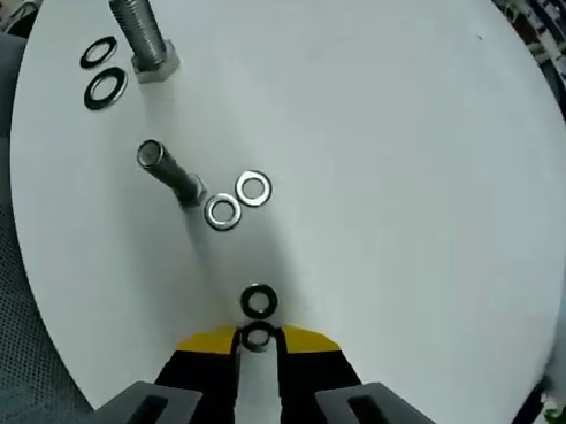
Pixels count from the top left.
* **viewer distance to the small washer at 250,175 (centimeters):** 12.7
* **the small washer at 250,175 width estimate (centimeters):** 1.9
